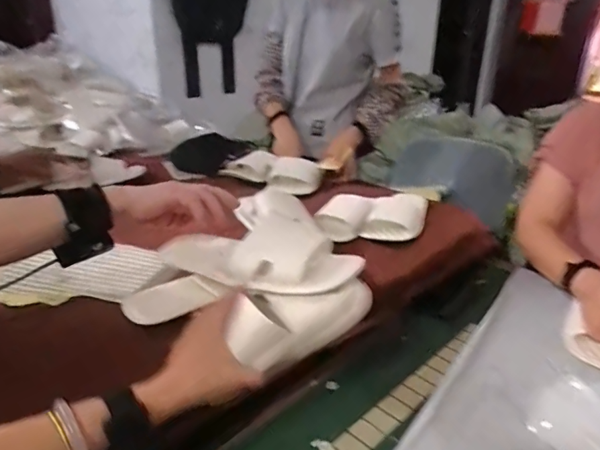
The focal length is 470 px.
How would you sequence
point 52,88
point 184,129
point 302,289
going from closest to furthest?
point 302,289, point 184,129, point 52,88

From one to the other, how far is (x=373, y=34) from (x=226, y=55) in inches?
46.07

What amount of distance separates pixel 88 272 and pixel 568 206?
918mm

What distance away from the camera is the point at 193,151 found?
133.9cm

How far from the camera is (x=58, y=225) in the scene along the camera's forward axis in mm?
545

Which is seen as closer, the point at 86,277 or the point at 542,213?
the point at 86,277

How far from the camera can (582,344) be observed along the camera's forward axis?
746mm

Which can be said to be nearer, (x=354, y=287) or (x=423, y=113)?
(x=354, y=287)

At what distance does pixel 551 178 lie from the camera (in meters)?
0.98

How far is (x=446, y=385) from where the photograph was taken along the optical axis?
0.66m

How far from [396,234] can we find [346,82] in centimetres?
53.0

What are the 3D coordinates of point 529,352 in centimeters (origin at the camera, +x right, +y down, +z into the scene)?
(35.6, 19.7, 72.3)

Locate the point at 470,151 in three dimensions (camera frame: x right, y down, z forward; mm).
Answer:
(596, -257, 1633)

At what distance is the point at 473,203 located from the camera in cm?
171.5

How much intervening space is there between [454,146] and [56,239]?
139.4cm

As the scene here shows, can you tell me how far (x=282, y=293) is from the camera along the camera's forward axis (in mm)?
534

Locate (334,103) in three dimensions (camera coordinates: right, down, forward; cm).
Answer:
(9.3, -32.4, 124.8)

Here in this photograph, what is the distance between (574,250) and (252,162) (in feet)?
2.51

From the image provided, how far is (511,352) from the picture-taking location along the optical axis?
72.4 cm

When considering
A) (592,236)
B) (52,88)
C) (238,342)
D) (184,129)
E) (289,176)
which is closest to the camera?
(238,342)

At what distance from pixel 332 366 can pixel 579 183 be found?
0.65 m

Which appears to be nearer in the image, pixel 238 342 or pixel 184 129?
pixel 238 342

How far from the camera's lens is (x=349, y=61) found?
1203 millimetres
